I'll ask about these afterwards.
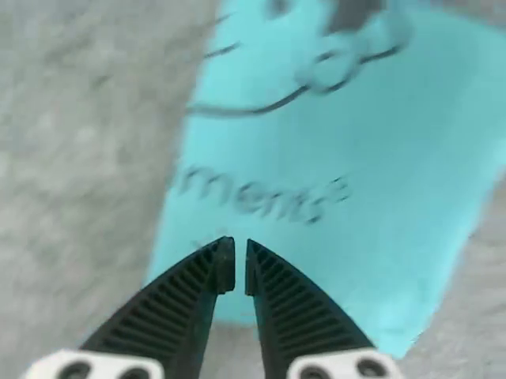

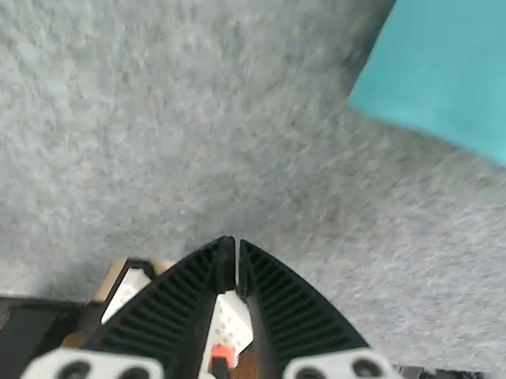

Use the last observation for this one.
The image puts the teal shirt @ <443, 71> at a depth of 5.5 inches.
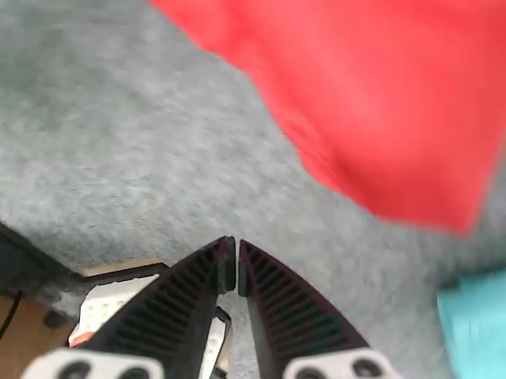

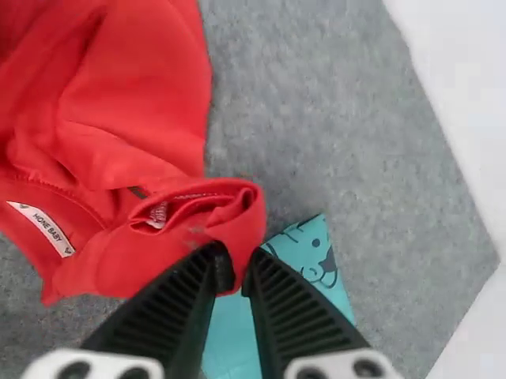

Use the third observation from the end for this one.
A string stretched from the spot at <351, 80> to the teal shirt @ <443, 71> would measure 1.6 inches.
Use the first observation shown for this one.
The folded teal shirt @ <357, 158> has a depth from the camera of 6.3 inches.
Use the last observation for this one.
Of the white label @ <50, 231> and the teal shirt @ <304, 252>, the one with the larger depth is the teal shirt.
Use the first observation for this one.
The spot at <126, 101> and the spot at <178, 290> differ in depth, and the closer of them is the spot at <178, 290>.
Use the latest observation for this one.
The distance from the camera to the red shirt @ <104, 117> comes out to 9.1 inches.
